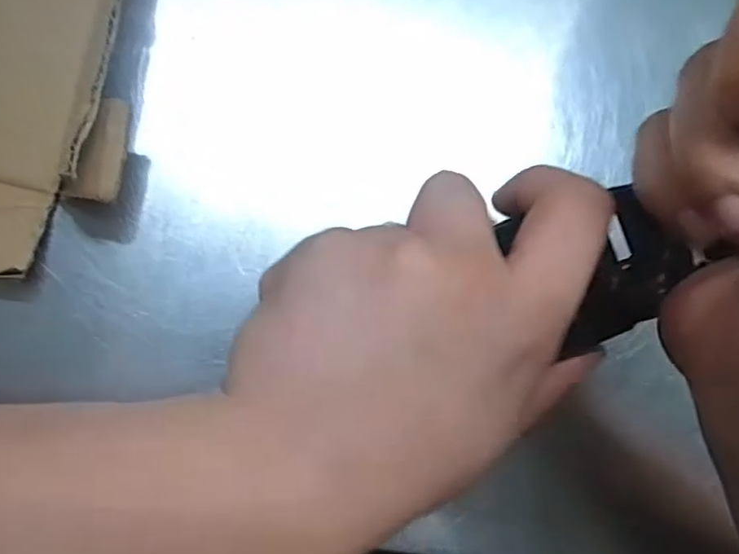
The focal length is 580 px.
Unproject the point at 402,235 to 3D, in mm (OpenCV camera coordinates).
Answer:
(8, -10, 156)

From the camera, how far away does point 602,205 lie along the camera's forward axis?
0.179 meters

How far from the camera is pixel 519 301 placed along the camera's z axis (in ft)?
0.528

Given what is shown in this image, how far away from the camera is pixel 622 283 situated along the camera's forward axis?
0.212m

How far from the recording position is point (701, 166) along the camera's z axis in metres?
0.156

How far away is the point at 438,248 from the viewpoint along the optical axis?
0.159 meters

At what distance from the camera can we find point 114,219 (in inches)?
8.63

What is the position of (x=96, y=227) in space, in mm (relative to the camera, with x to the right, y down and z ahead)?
(-106, -18, 211)

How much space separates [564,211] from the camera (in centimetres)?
17.7

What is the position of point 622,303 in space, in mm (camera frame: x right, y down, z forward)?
(85, 10, 213)

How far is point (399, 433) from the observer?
14.9 cm

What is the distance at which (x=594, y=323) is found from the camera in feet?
0.703
